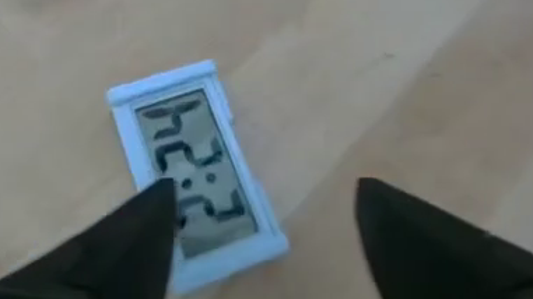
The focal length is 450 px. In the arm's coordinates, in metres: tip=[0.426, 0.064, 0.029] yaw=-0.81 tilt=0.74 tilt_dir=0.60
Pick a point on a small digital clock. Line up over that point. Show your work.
Small digital clock: pixel (193, 178)
Going straight down, the gripper lands at: (248, 207)
Gap right in the image ≈ -0.016 m
Gap up in the image ≈ 0.008 m
Image right, in the arm's axes = (cos(yaw), sin(yaw)) = (cos(-0.81), sin(-0.81)) = (0.689, -0.724)
Image up, in the arm's axes = (-sin(yaw), cos(yaw)) = (0.724, 0.689)
Move = gap right × image right + gap up × image up = -0.016 × (0.689, -0.724) + 0.008 × (0.724, 0.689) = (-0.005, 0.017) m
New position = tip + move = (0.426, 0.064) + (-0.005, 0.017) = (0.421, 0.081) m
Length of the move = √((-0.005)² + 0.017²) = 0.018 m
Lined up before moving (within 0.02 m)? 0.018 < 0.02, so yes
